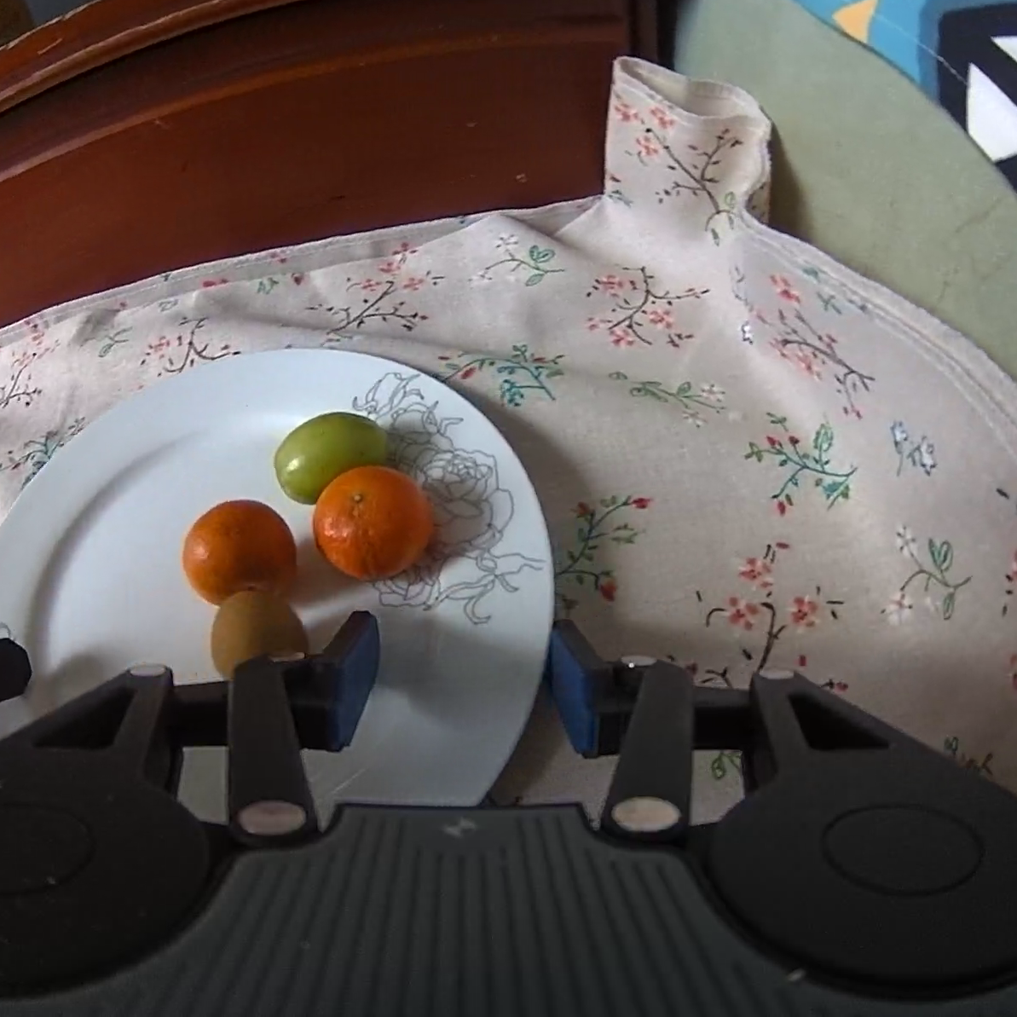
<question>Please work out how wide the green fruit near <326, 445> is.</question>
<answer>0.018 m</answer>
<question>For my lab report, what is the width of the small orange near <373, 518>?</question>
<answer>0.031 m</answer>
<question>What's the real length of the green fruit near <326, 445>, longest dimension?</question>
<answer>0.032 m</answer>
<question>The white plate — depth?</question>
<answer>0.176 m</answer>
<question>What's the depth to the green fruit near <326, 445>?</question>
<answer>0.173 m</answer>
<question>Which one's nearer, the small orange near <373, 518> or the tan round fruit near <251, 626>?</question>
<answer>the tan round fruit</answer>
